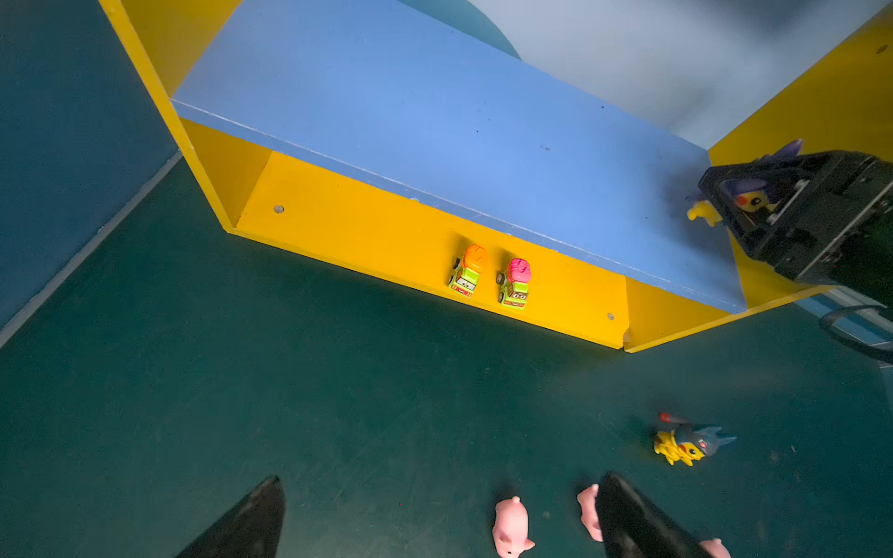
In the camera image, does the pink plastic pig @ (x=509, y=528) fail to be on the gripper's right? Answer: No
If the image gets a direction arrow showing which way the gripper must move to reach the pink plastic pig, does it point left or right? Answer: Right
